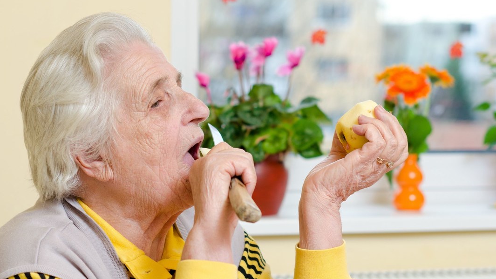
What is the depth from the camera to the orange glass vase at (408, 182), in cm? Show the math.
Edge pixels: (411, 153), (408, 211)
Physical size across the line of sight ≈ 20.5 cm
Size in the image = sqrt((411 - 408)^2 + (211 - 153)^2) = 58 px
Focal length ≈ 570 px
Depth = focal length * physical size / size in the image = 570 * 20.5 / 58 = 201.5 cm
